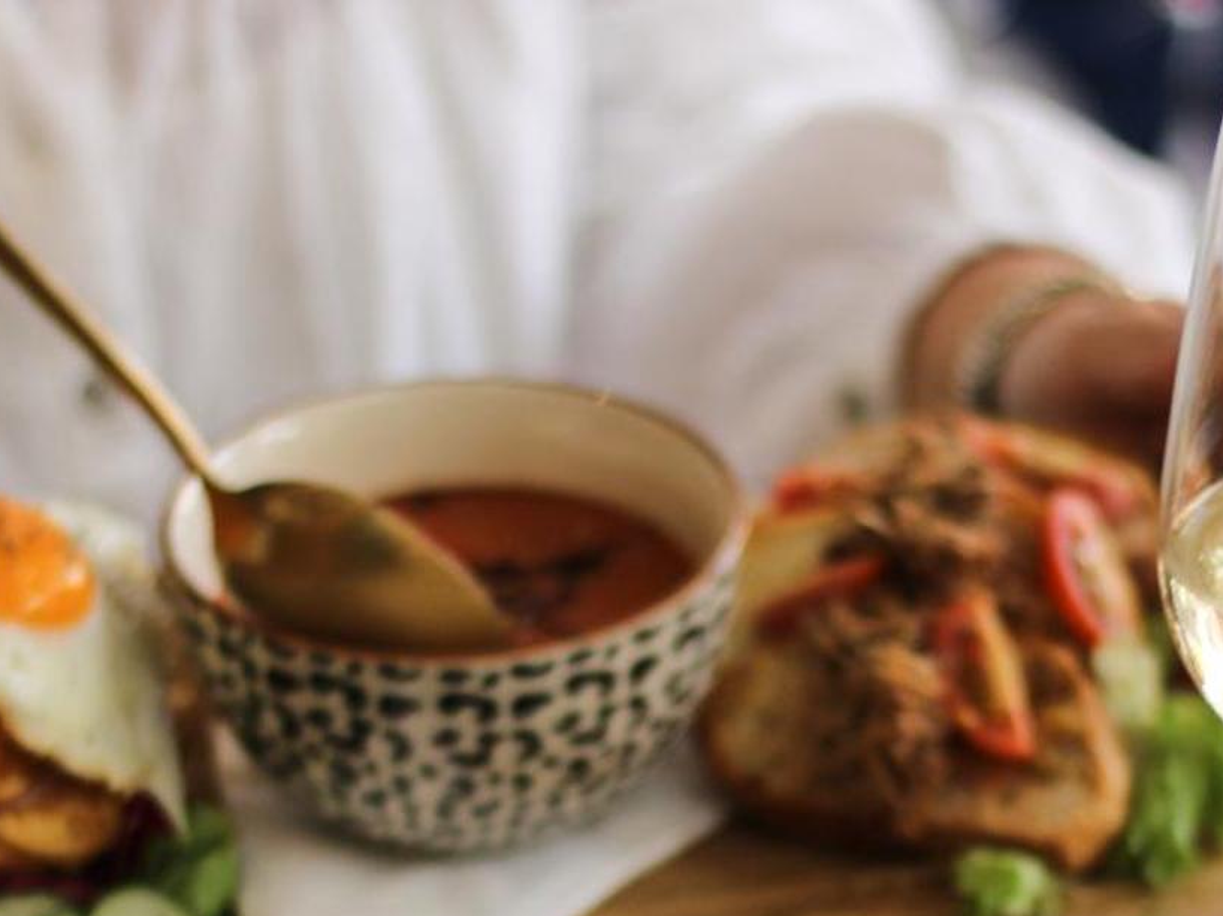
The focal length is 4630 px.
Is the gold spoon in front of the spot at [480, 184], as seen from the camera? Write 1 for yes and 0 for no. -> 1
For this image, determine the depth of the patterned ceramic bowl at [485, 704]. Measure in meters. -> 0.913 m
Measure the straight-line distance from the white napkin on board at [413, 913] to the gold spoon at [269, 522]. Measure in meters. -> 0.084 m
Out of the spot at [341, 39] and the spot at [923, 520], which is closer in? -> the spot at [923, 520]
